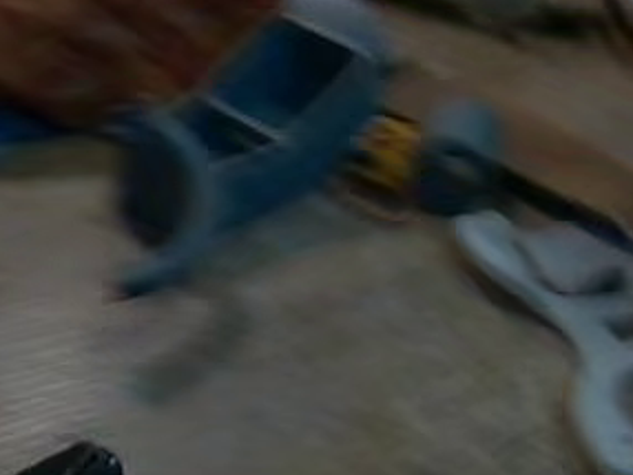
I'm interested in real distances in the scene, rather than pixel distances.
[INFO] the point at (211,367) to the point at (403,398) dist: 53 mm
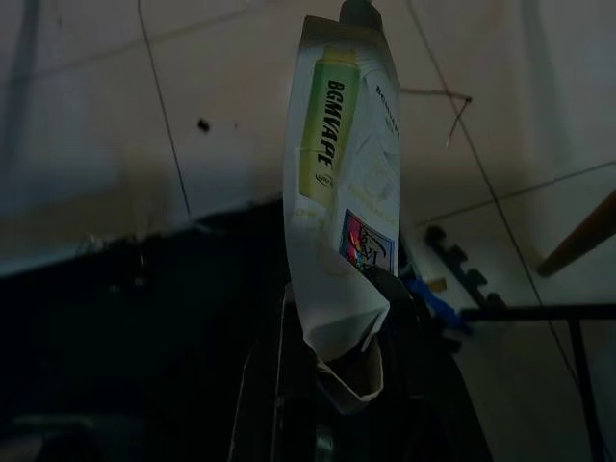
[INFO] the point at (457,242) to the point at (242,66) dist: 569 mm
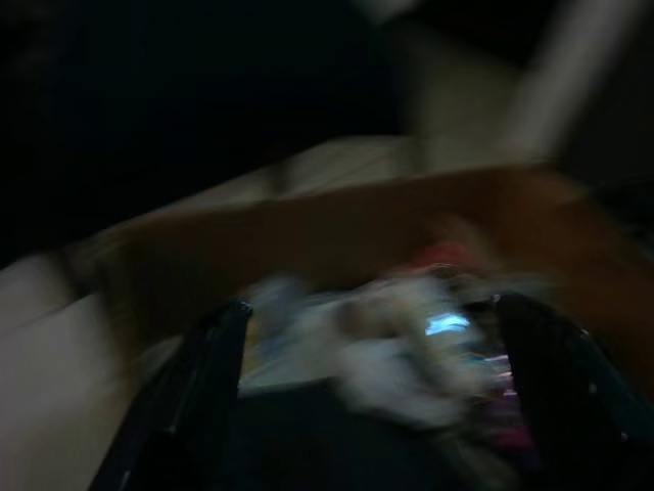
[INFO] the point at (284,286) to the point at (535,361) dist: 345 mm
